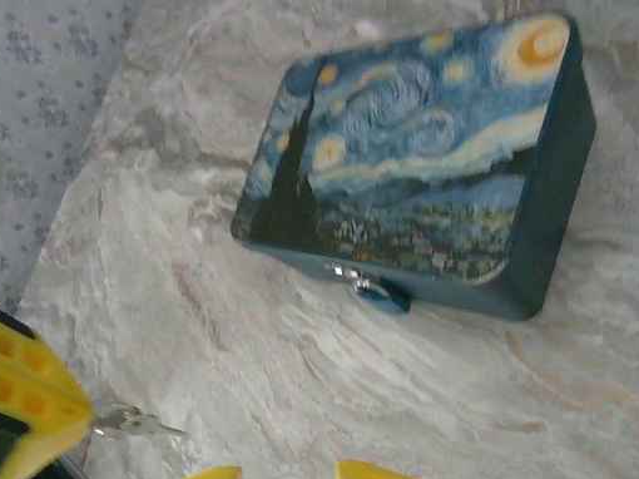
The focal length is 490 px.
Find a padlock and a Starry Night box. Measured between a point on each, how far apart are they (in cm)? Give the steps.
Padlock: at (374, 289), depth ≈ 28.0 cm
Starry Night box: at (420, 151), depth ≈ 23.8 cm
Gap in the image plane ≈ 6.8 cm
Depth gap = 28.0 - 23.8 = 4.2 cm
Distance = √(gap in the image plane² + depth gap²) = √(6.8² + 4.2²) = 8.0 cm
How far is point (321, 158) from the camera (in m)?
0.28
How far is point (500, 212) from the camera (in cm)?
20.4
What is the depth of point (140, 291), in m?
0.49
